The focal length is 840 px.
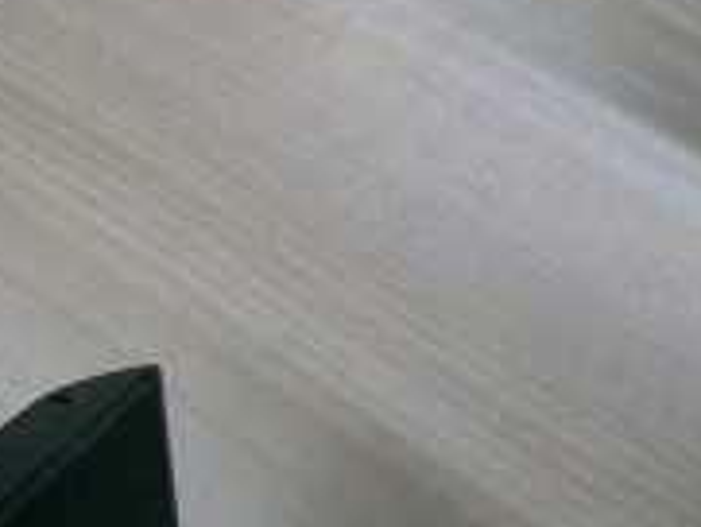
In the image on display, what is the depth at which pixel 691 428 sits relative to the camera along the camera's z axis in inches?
4.56

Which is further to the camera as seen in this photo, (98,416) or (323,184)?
(323,184)

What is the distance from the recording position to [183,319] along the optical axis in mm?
136

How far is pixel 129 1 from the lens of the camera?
0.515ft

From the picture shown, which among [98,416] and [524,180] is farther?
[524,180]

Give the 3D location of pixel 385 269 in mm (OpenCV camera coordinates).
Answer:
(6, 1, 132)

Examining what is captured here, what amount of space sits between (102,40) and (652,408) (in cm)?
11.0

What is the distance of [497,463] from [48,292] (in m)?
0.08

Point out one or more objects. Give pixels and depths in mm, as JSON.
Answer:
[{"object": "bare wooden table", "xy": [400, 230], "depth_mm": 134}]

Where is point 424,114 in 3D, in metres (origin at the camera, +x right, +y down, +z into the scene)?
(0.013, -0.024, 0.140)

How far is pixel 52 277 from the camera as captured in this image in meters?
0.14

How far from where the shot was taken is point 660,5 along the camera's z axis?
5.45 inches

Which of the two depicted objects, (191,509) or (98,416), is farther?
(191,509)

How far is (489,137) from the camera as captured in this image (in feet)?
0.45

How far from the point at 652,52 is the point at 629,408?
0.195 ft

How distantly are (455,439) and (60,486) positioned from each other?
6.6 centimetres

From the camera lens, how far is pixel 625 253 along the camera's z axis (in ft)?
0.41

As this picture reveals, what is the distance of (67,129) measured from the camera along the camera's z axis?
151 mm
